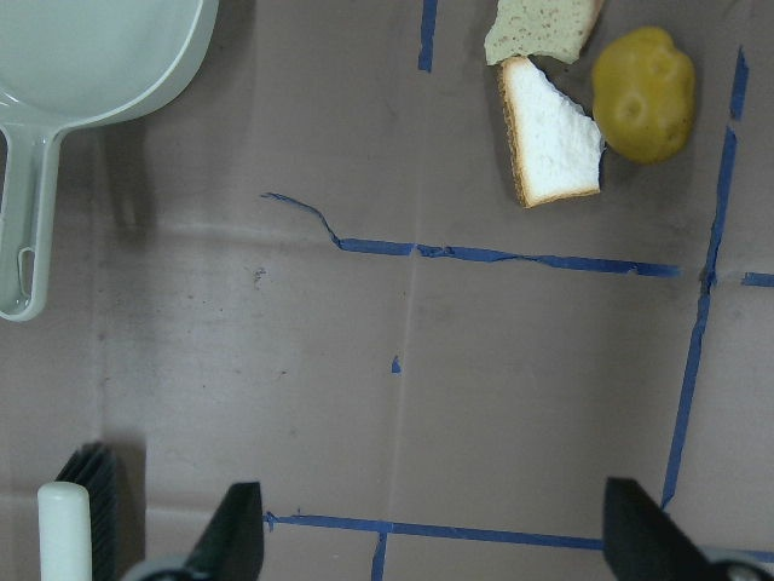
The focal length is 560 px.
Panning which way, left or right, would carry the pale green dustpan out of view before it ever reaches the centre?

Right

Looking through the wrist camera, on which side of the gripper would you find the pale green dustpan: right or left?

Left

